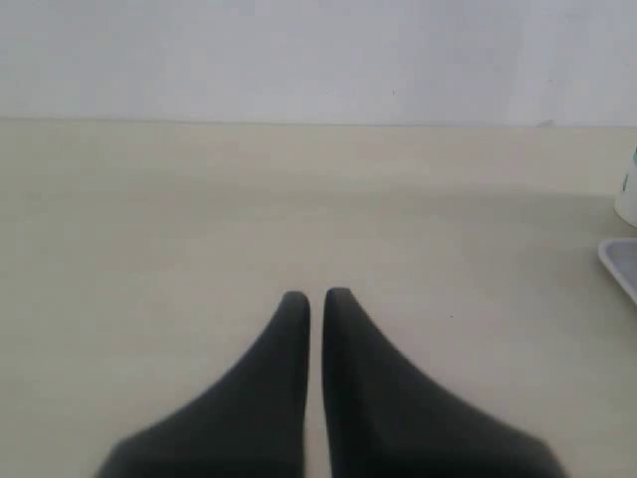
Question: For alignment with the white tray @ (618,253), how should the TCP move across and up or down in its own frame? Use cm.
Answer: 25.9 to the right, 10.8 down

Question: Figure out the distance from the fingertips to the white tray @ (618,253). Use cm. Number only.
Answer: 40.3

